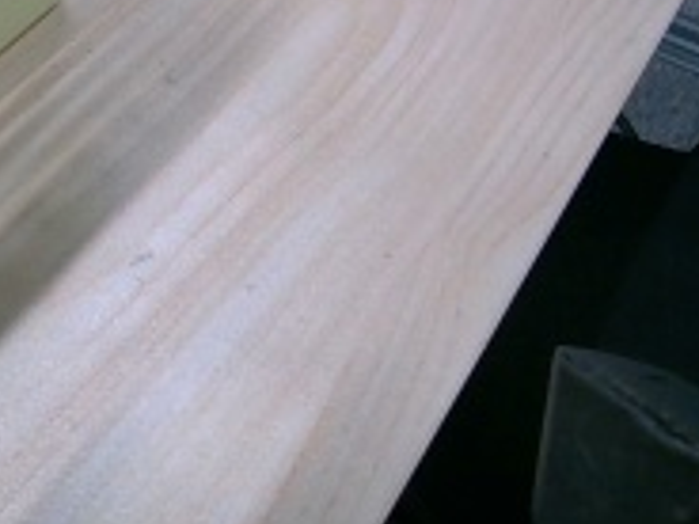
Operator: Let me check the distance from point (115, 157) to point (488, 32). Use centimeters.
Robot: About 9.1 cm
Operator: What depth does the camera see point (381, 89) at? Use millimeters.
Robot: About 183 mm
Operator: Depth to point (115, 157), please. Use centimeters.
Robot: About 15.8 cm
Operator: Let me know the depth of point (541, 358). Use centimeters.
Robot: About 28.7 cm
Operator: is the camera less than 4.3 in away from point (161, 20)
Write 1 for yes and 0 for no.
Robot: 0
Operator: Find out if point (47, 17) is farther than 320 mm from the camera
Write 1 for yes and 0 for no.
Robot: 0
